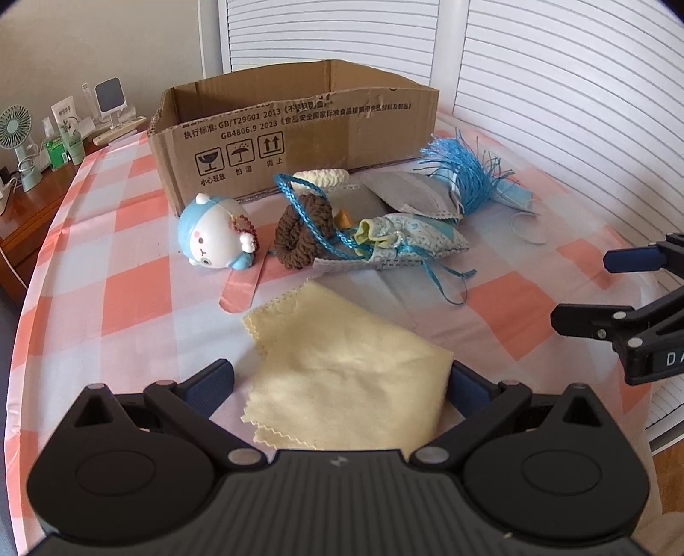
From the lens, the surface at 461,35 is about 34.7 cm away.
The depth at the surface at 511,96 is 36.2 cm.
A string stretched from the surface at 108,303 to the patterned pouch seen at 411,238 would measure 19.8 cm.
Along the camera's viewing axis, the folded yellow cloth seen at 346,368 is 14.5 cm out.
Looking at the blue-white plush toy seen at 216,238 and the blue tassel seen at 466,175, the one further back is the blue tassel.
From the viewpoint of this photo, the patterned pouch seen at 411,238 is 17.2 cm away.
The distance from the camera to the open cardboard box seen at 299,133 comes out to 22.1 cm.
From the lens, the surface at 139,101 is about 69.0 cm away.
